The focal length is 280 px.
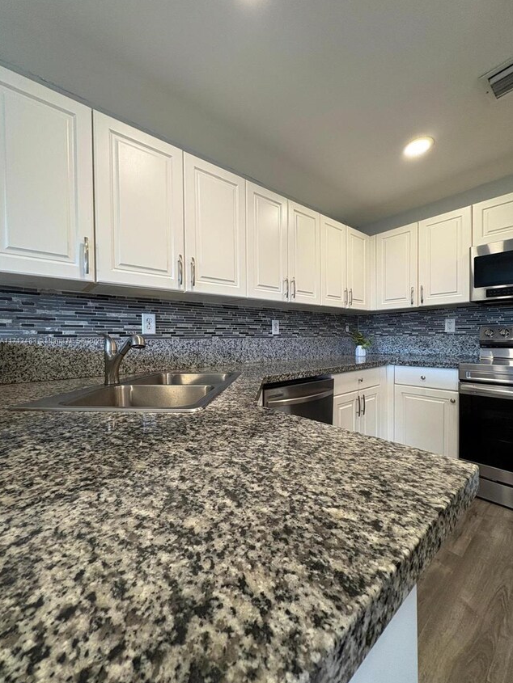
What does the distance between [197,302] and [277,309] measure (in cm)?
75

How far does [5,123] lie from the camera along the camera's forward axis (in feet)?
3.38

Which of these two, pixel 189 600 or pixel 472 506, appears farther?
pixel 472 506

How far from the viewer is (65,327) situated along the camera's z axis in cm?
142

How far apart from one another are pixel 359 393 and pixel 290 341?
28.2 inches

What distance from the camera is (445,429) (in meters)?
2.00

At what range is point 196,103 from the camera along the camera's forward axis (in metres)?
1.42

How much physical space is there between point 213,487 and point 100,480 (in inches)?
6.6

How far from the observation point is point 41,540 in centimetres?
28

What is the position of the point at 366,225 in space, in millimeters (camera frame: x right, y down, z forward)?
(1213, -1289, 3055)

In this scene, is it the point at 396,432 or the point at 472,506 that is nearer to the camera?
the point at 472,506

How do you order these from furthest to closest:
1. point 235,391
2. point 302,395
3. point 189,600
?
point 302,395, point 235,391, point 189,600

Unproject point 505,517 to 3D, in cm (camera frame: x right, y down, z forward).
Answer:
(144, 102, 160)

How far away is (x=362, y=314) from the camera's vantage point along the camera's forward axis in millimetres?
3101

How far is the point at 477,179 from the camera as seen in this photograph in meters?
2.12

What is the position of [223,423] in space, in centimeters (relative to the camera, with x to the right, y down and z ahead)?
(-8, 19, 66)

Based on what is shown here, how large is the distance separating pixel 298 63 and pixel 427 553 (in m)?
1.72

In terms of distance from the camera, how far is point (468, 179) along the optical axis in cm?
212

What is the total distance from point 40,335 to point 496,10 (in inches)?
90.6

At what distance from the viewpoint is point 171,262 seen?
1444 millimetres

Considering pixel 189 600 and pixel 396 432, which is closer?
pixel 189 600

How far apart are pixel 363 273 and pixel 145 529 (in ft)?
9.17

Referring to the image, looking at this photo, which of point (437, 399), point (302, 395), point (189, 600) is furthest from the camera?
point (437, 399)
